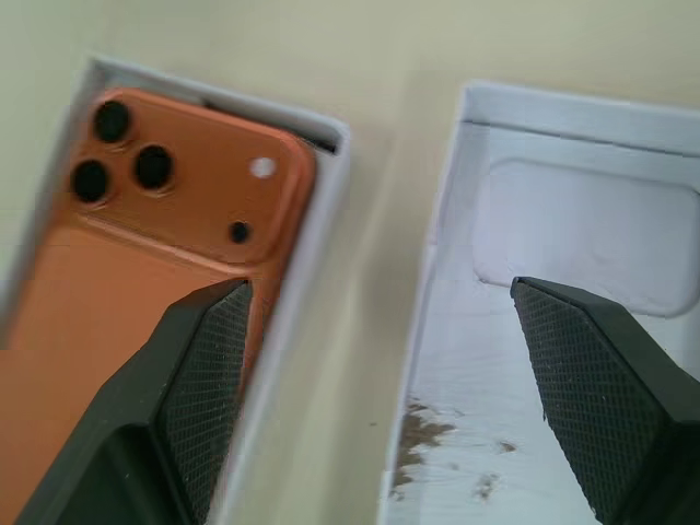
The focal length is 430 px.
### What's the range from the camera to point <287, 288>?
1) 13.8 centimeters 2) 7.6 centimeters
1

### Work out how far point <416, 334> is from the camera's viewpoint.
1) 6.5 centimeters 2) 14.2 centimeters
2

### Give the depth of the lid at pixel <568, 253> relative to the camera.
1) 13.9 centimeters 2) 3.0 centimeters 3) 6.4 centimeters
1

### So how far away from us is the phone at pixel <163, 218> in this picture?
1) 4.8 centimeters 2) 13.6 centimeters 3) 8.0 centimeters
2

